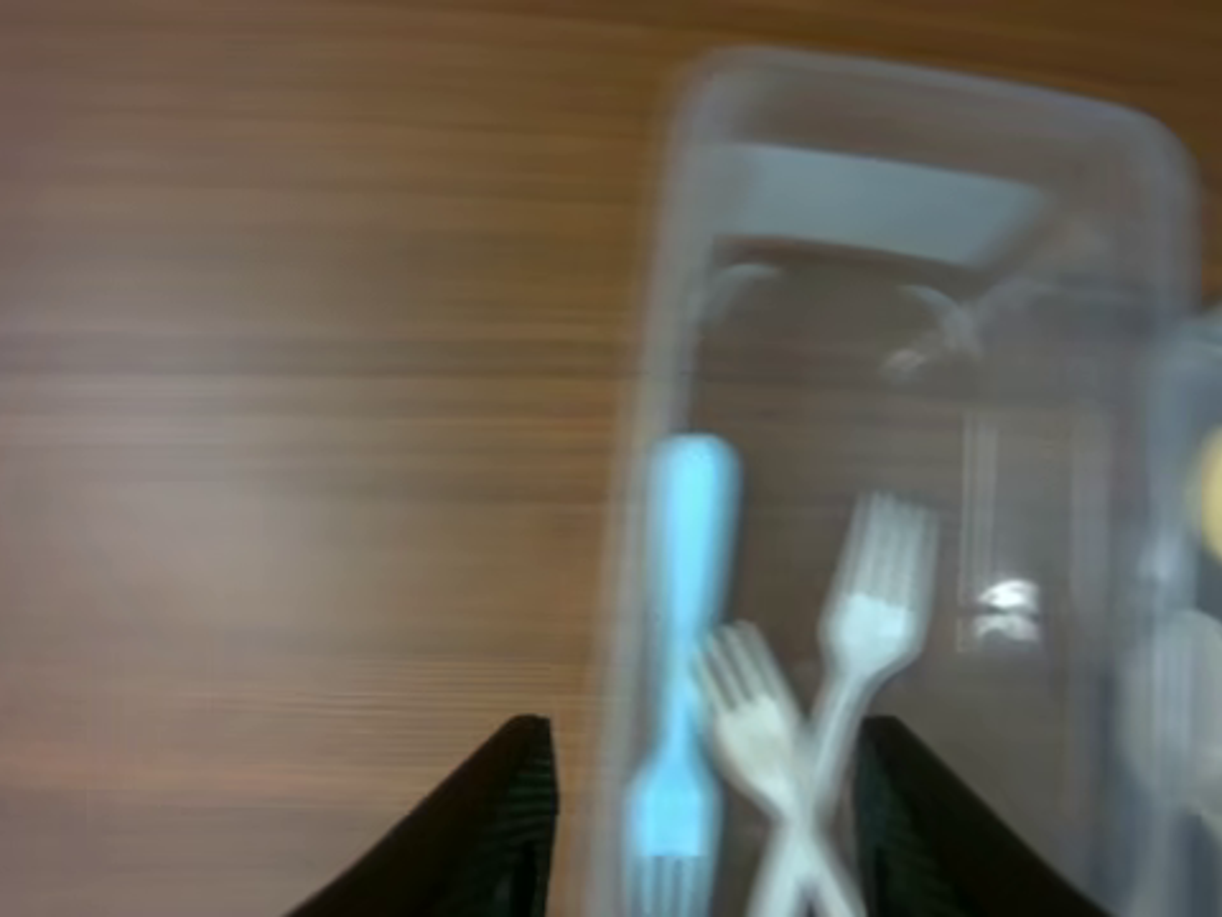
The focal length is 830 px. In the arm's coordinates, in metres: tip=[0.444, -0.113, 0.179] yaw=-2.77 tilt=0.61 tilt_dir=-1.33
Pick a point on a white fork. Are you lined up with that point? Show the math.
White fork: pixel (754, 724)
Where the gripper would land if lowered vertically: (660, 645)
Offset right in the picture ~ 0.032 m
Offset up in the picture ~ -0.026 m
Picture right, in the arm's axes = (cos(yaw), sin(yaw)) = (cos(-2.77), sin(-2.77)) = (-0.932, -0.363)
Picture up, in the arm's axes = (-sin(yaw), cos(yaw)) = (0.363, -0.932)
Move = offset right * picture right + offset up * picture up = 0.032 * (-0.932, -0.363) + (-0.026) * (0.363, -0.932) = (-0.039, 0.013) m
Target = tip + move = (0.444, -0.113) + (-0.039, 0.013) = (0.405, -0.100) m
Distance to move = sqrt((-0.039)**2 + 0.013**2) = 0.041 m
Lined up (within 0.02 m)? 0.041 >= 0.02, so no
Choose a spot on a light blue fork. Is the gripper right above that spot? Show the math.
Light blue fork: pixel (675, 806)
Where the gripper would land if lowered vertically: (660, 645)
Offset right in the picture ~ 0.006 m
Offset up in the picture ~ -0.051 m
Picture right, in the arm's axes = (cos(yaw), sin(yaw)) = (cos(-2.77), sin(-2.77)) = (-0.932, -0.363)
Picture up, in the arm's axes = (-sin(yaw), cos(yaw)) = (0.363, -0.932)
Move = offset right * picture right + offset up * picture up = 0.006 * (-0.932, -0.363) + (-0.051) * (0.363, -0.932) = (-0.024, 0.045) m
Target = tip + move = (0.444, -0.113) + (-0.024, 0.045) = (0.420, -0.068) m
Distance to move = sqrt((-0.024)**2 + 0.045**2) = 0.051 m
Lined up (within 0.02 m)? 0.051 >= 0.02, so no
